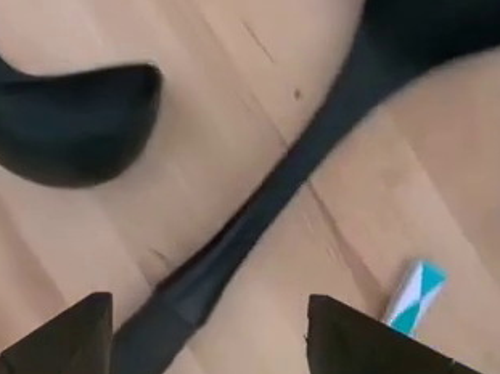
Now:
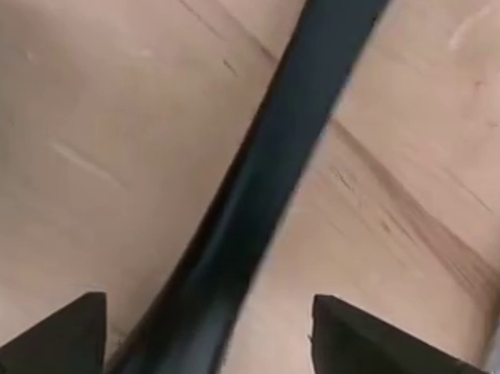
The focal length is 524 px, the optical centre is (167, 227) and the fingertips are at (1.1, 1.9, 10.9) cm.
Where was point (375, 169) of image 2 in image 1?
[328, 219]
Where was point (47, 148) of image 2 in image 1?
[167, 167]
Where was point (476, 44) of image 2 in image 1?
[393, 166]
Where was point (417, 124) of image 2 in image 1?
[355, 200]
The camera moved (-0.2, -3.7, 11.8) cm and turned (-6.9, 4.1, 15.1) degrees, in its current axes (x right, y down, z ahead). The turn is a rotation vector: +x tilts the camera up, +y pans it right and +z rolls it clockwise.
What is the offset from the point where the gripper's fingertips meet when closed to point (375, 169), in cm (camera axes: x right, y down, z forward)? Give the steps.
Match in image 1: (328, 219)
Lens distortion: small
Without the rotation = (328, 219) rotated by (6.9, -4.1, -15.1) degrees = (274, 120)
Shift in x = 274 - 375 = -101 px
Pixels from centre = 274 - 167 = 107 px
Depth = (focal length * move right - pixels from centre * move ahead) / shift = (524 * (-0.2) - 107 * 11.8) / (-101) = (-104.8 - 1262.6) / (-101) = -1367.4 / (-101) = 13.5 cm
Right of the camera = (x - centre x) * depth / focal length = (375 - 167) * 13.5 / 524 = 5.4 cm
Down from the camera = (y - centre y) * depth / focal length = (169 - 227) * 13.5 / 524 = -1.5 cm
From the fingertips = (right, down, depth) - fingertips = (5.4, -1.5, 13.5) - (1.1, 1.9, 10.9) = (4.3, -3.4, 2.6) cm
Is that point where the fingertips would close? no
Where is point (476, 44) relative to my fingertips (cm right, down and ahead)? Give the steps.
Match in image 1: (393, 166)
Lens distortion: small
Without the rotation = (393, 166) rotated by (6.9, -4.1, -15.1) degrees = (324, 51)
Shift in x = 324 - 476 = -152 px
Pixels from centre = 324 - 167 = 157 px
Depth = (focal length * move right - pixels from centre * move ahead) / shift = (524 * (-0.2) - 157 * 11.8) / (-152) = (-104.8 - 1852.6) / (-152) = -1957.4 / (-152) = 12.9 cm
Right of the camera = (x - centre x) * depth / focal length = (476 - 167) * 12.9 / 524 = 7.6 cm
Down from the camera = (y - centre y) * depth / focal length = (44 - 227) * 12.9 / 524 = -4.5 cm
From the fingertips = (right, down, depth) - fingertips = (7.6, -4.5, 12.9) - (1.1, 1.9, 10.9) = (6.5, -6.4, 2.0) cm
Is that point where the fingertips would close? no
